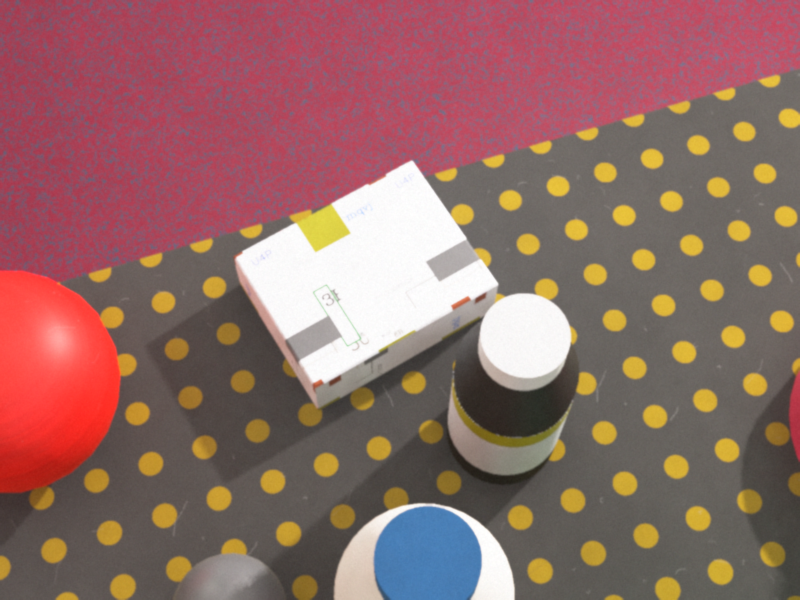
point (290,209) camera distance = 136.0 centimeters
the bottle @ (512,390) distance from lens = 45.7 centimeters
estimated depth of point (68,313) = 49.7 centimeters
distance from camera to the box @ (365,284) = 54.1 centimeters
